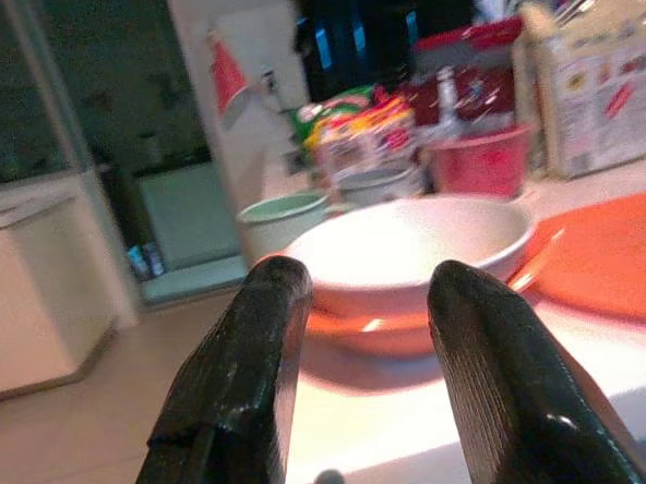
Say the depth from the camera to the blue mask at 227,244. no blue mask in this image
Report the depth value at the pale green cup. 15 inches
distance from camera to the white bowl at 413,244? 14 inches
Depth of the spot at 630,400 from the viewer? 9 inches
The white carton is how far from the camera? 20 inches
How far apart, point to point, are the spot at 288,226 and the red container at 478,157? 10 inches
